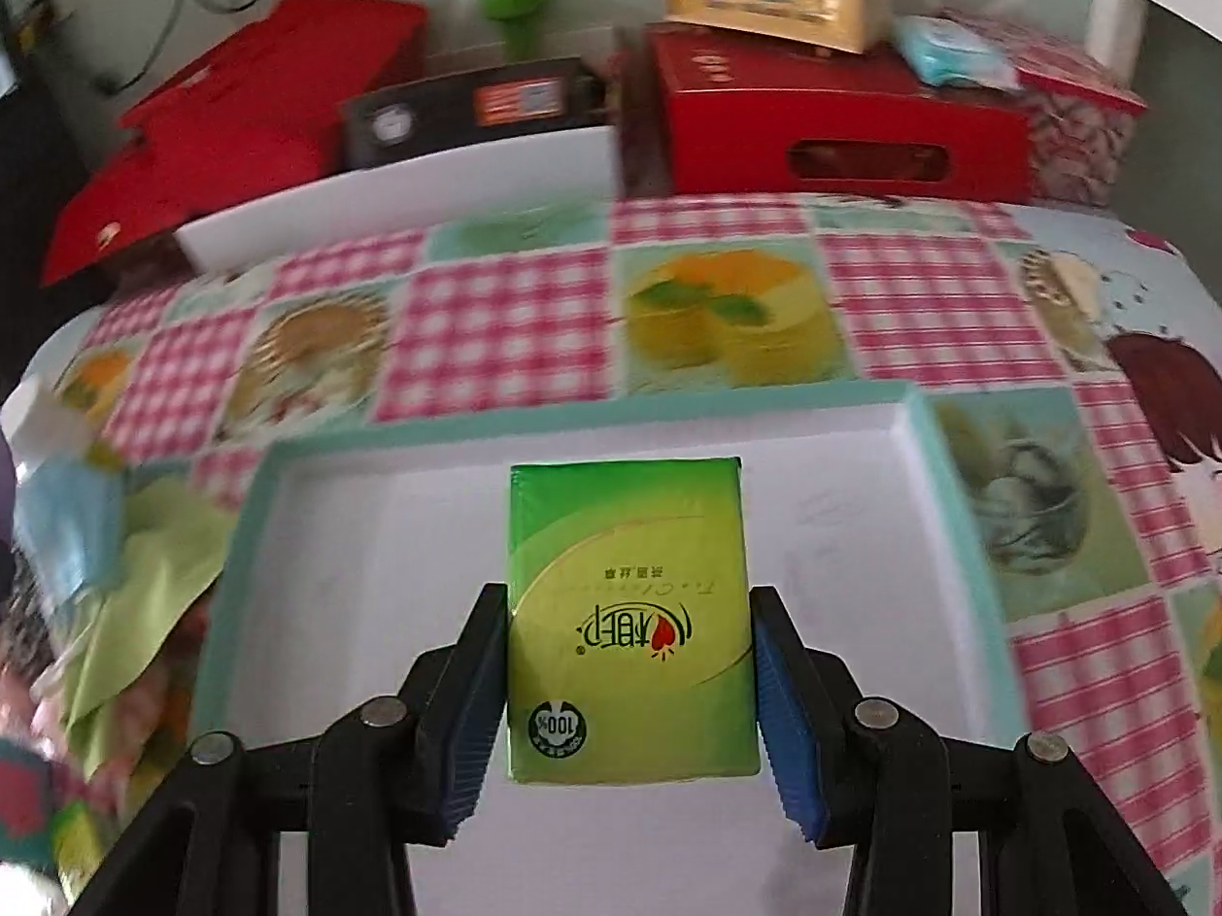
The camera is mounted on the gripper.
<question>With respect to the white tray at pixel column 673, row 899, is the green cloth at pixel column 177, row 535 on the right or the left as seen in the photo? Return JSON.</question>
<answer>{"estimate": "left"}</answer>
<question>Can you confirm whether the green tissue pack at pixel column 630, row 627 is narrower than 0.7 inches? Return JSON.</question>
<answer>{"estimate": false}</answer>
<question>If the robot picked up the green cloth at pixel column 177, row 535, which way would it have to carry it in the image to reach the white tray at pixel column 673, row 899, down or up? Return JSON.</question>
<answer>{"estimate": "down"}</answer>
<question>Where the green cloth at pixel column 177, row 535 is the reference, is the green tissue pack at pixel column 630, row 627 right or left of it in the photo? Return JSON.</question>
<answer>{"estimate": "right"}</answer>
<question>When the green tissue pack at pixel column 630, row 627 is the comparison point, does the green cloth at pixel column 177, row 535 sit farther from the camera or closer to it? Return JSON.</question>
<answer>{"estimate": "farther"}</answer>
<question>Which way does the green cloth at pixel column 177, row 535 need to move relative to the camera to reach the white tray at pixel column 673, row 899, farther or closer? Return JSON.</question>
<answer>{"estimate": "closer"}</answer>
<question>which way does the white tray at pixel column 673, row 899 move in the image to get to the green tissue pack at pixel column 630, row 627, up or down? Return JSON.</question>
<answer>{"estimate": "up"}</answer>
